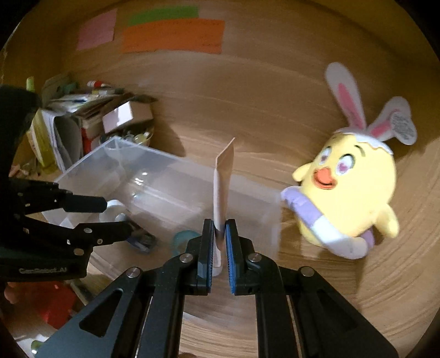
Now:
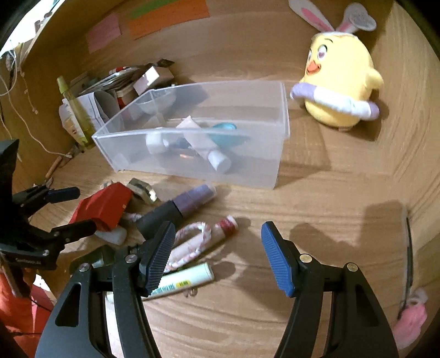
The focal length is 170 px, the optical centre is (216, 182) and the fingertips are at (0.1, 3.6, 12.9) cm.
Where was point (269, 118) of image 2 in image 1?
[249, 231]
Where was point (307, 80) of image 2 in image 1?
[310, 193]
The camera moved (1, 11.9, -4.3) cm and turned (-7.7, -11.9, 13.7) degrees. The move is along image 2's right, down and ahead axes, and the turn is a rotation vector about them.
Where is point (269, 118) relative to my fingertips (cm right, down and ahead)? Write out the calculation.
Match in image 1: (249, 231)
Lens distortion: too large to triangulate
Depth ~ 27.3 cm
Right of the camera ~ 9.2 cm
Down from the camera ~ -11.3 cm
Offset = (right, down, depth) - fingertips = (9.2, -11.3, 27.3) - (0.1, 3.6, 12.9) = (9.1, -14.9, 14.4) cm
Between the fingers? no
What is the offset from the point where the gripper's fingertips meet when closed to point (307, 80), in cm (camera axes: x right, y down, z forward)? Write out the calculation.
Match in image 1: (310, 193)
Lens distortion: too large to triangulate
Depth ~ 21.4 cm
Right of the camera ~ 14.9 cm
Down from the camera ~ -16.8 cm
Offset = (right, down, depth) - fingertips = (14.9, -16.8, 21.4) - (0.1, 3.6, 12.9) = (14.8, -20.4, 8.5) cm
Between the fingers? no
